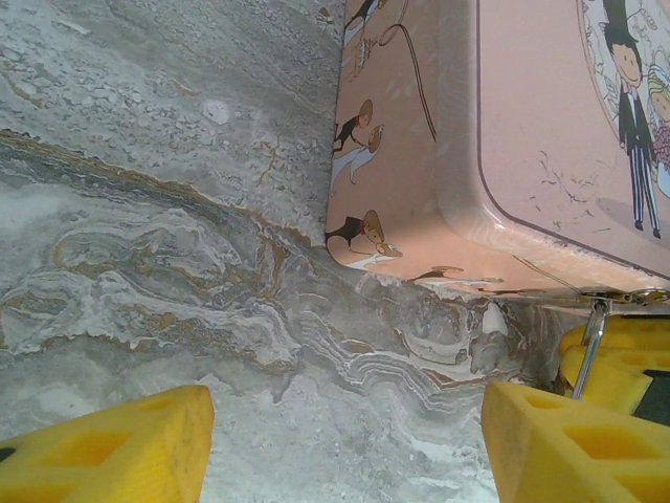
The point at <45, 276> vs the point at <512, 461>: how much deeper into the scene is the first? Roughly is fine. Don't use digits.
Forty-seven millimetres.
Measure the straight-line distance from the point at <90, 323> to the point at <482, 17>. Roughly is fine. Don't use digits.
One hundred fifty-five millimetres.
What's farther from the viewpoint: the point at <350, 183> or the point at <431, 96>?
The point at <350, 183>.
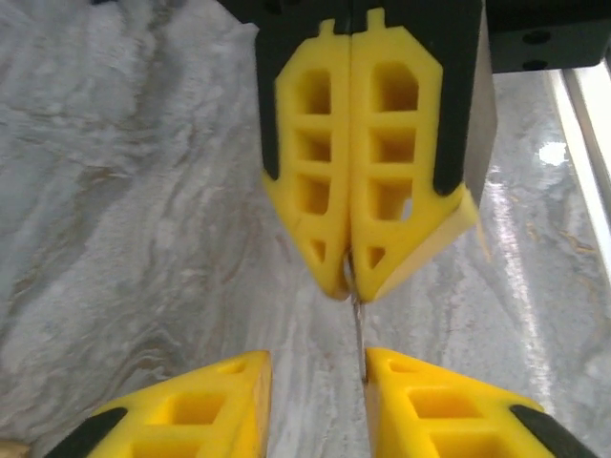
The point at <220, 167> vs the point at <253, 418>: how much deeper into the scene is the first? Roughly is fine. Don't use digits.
Two hundred sixteen millimetres.
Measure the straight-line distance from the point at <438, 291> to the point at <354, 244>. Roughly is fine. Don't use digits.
One hundred sixty-five millimetres.
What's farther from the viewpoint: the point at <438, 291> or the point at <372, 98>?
The point at <438, 291>.
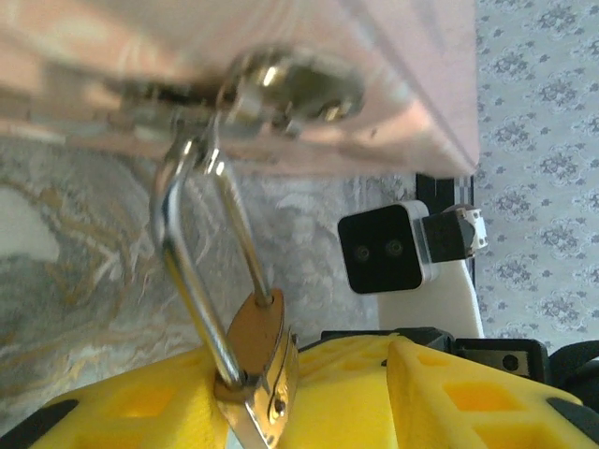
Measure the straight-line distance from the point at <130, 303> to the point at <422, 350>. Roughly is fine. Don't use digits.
Eighty-two millimetres.
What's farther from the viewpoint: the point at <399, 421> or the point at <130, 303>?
The point at <130, 303>.
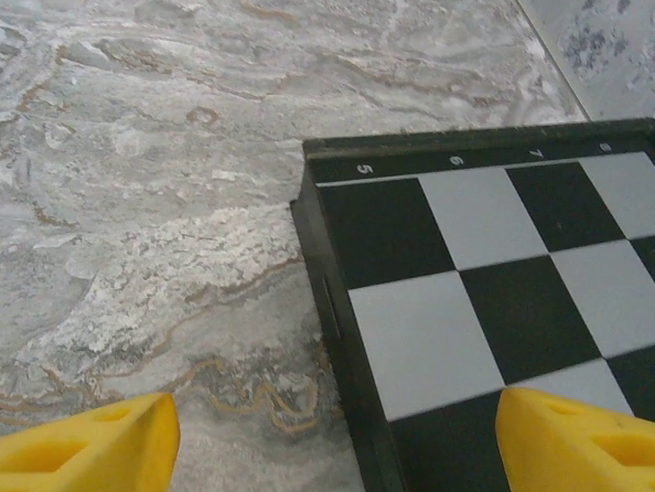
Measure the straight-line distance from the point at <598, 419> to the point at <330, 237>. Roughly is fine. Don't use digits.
Ninety millimetres.
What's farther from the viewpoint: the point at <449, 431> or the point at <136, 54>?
The point at <136, 54>.
